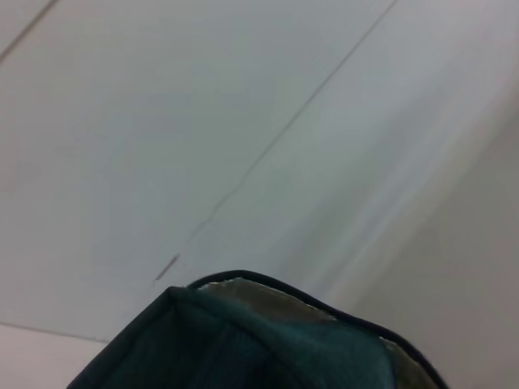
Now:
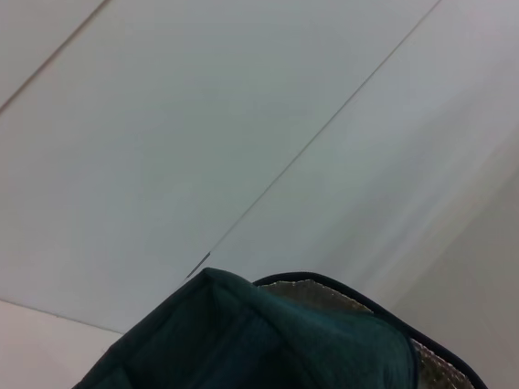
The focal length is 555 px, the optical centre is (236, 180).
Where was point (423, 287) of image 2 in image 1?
[396, 271]
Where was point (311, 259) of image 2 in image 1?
[284, 253]
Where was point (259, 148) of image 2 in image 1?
[229, 146]
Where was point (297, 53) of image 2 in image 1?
[265, 48]
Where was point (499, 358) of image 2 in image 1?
[471, 339]
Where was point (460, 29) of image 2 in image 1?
[430, 18]
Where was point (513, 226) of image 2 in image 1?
[483, 210]
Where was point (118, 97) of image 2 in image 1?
[75, 101]
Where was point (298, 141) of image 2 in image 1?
[268, 136]
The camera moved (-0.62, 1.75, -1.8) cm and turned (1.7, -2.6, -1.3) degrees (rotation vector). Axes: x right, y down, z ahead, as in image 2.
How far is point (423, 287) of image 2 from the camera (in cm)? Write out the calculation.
In image 1: (396, 271)
Lens distortion: small
With the camera's turn undone = (396, 271) rotated by (-1.7, 2.6, 1.3) degrees = (422, 293)
Parallax in y = 293 − 287 = 6 px, too small to triangulate
Estimated depth ≈ 150.9 cm
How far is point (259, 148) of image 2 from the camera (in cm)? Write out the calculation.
In image 1: (229, 146)
Lens distortion: small
With the camera's turn undone = (229, 146) rotated by (-1.7, 2.6, 1.3) degrees = (255, 163)
Parallax in y = 163 − 148 = 15 px
Pixels from centre = 163 − 180 = -17 px
Depth = (focal length × move down − pixels from centre × move ahead) / parallax = (555 × 1.75 − (-17) × (-1.8)) / 15 = (971.25 − 30.6) / 15 = 940.65 / 15 = 62.7 cm
